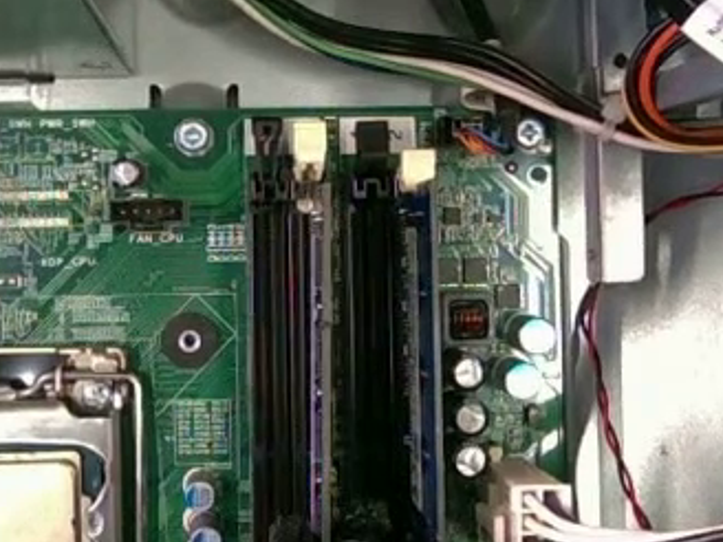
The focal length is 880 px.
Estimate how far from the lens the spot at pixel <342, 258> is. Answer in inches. I'd estimate 6.8 in.
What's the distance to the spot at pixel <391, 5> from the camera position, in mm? About 199 mm.
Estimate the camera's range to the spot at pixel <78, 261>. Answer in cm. 18.1 cm, roughly.
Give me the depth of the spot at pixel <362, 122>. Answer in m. Approximately 0.172 m.
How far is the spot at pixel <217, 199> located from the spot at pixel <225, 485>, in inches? About 2.4 in apart.
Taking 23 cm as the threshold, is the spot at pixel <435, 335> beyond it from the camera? Nope
